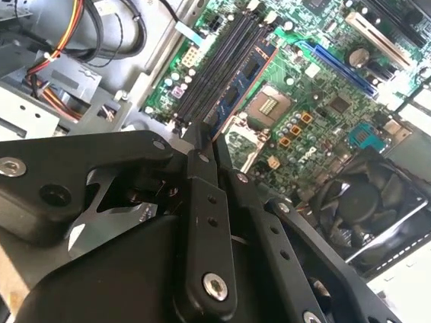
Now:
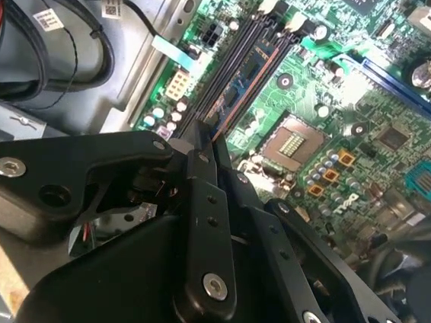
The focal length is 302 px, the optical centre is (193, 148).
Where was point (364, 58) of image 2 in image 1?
[316, 44]
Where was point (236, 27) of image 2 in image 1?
[232, 19]
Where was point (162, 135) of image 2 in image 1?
[177, 93]
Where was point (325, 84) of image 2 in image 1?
[291, 62]
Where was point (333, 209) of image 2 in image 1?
[298, 159]
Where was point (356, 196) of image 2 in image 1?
[315, 149]
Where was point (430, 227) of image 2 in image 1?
[357, 162]
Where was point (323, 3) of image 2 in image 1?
[290, 6]
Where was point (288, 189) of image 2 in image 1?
[265, 140]
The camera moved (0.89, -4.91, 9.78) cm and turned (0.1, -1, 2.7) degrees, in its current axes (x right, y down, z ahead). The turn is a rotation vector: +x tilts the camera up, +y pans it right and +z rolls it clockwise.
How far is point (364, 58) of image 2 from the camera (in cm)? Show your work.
Match in image 1: (316, 44)
Lens distortion: small
With the camera's turn undone = (316, 44) rotated by (-0.1, 1, -2.7) degrees = (317, 38)
Parallax in x = 317 − 364 = -47 px
Pixels from centre = 317 − 193 = 124 px
Depth = (focal length × move right − pixels from centre × move ahead) ÷ parallax = (302 × 0.89 − 124 × 9.78) ÷ (-47) = (268.78 − 1212.72) ÷ (-47) = -943.94 ÷ (-47) = 20.1 cm
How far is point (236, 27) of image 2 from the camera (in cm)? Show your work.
Match in image 1: (232, 19)
Lens distortion: small
With the camera's turn undone = (232, 19) rotated by (-0.1, 1, -2.7) degrees = (231, 18)
Parallax in y = 18 − 27 = -9 px, too small to triangulate
Depth ≈ 19.3 cm
